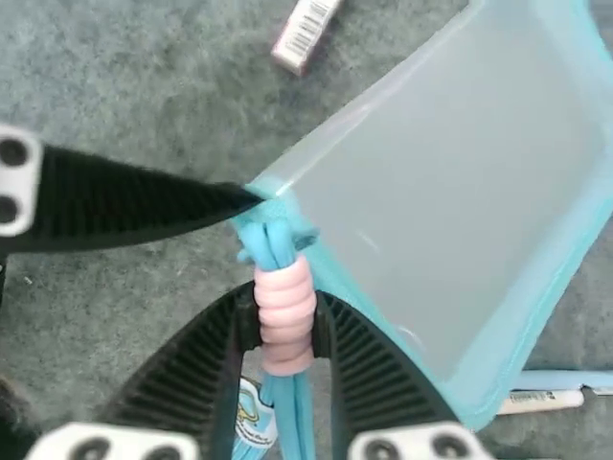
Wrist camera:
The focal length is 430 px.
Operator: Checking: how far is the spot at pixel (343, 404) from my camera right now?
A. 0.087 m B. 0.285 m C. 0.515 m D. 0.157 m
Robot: A
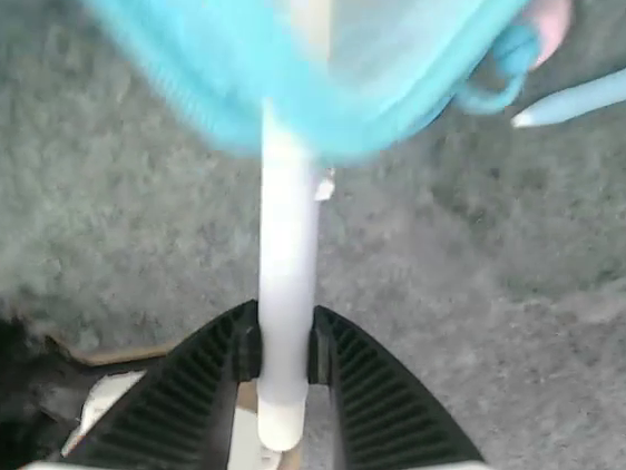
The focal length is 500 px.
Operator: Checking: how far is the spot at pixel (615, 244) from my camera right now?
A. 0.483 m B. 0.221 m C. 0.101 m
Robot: B
